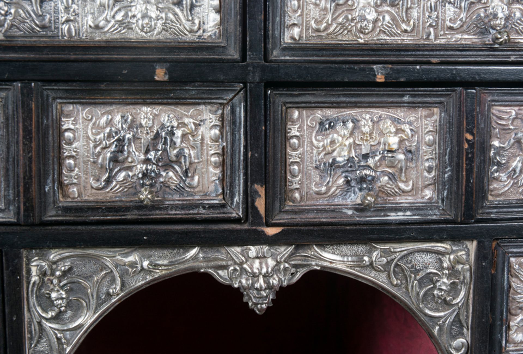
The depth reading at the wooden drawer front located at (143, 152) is 0.394 meters.
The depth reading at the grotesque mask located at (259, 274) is 0.403 meters.
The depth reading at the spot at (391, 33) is 0.402 meters.
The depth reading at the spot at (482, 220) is 0.414 meters.
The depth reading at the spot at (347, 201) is 0.407 meters.
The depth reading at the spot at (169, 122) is 0.395 meters.
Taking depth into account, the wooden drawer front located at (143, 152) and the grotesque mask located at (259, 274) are 0.111 meters apart.
